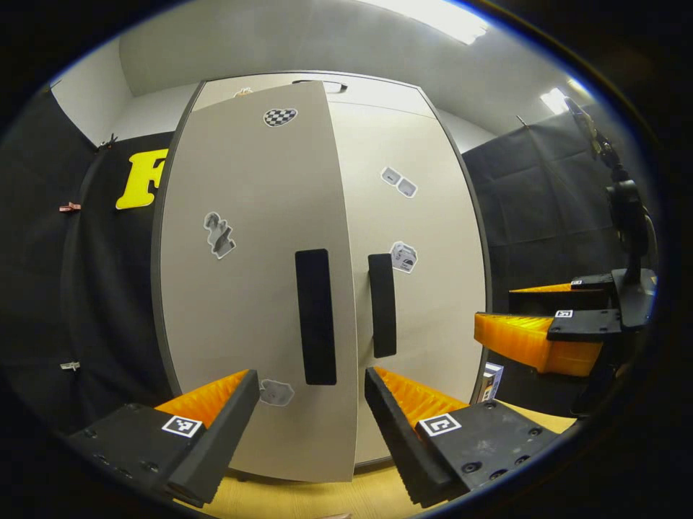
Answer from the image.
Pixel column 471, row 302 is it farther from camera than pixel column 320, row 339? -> Yes
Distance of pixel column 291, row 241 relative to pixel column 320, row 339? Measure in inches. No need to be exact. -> 4 in
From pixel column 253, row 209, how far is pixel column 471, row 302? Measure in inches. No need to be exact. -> 13 in
